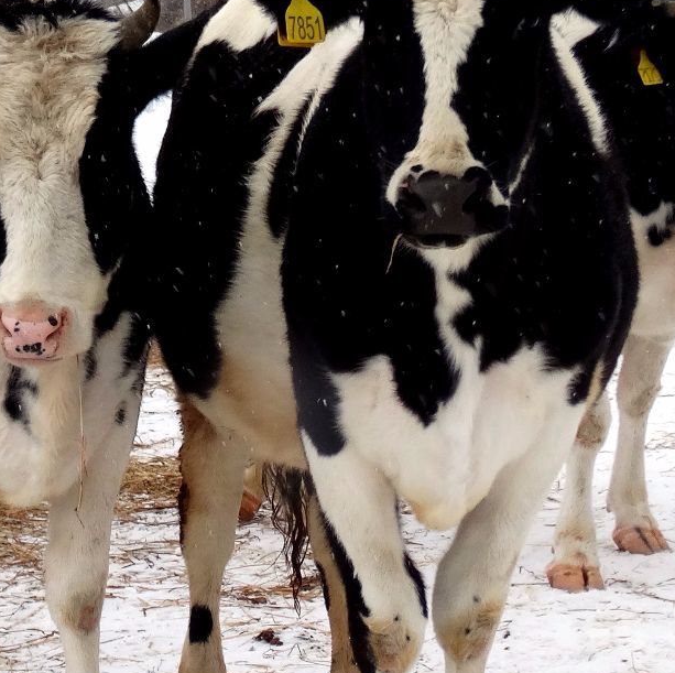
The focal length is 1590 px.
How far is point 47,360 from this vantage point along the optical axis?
12.4 feet

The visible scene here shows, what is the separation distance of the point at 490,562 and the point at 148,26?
165 cm

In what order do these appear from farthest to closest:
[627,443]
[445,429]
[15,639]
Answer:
[627,443] > [15,639] > [445,429]

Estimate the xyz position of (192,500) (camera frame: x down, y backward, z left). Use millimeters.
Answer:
(530, -5101, 469)

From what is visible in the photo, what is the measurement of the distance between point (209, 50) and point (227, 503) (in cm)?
146

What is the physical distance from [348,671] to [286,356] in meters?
1.06

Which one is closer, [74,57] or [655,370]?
[74,57]

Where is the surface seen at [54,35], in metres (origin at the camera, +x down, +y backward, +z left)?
(-0.77, -4.10, 0.73)

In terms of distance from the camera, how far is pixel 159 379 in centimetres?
1064

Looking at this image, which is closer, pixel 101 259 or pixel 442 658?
pixel 101 259

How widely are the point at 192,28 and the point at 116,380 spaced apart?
3.25ft

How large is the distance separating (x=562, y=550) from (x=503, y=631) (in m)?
0.74

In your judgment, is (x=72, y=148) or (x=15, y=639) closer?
(x=72, y=148)

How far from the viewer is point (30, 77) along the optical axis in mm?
3997

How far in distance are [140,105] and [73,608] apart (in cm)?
136

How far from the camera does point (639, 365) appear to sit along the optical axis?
23.5 ft

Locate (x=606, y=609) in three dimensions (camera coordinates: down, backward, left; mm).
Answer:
(1056, -6123, -1038)

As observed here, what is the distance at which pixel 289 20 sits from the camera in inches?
165

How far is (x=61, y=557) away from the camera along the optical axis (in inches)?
168

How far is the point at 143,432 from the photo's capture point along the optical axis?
30.4ft

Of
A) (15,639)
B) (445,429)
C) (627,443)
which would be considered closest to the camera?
(445,429)

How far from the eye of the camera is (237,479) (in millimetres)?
5138

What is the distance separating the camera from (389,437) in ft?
12.3
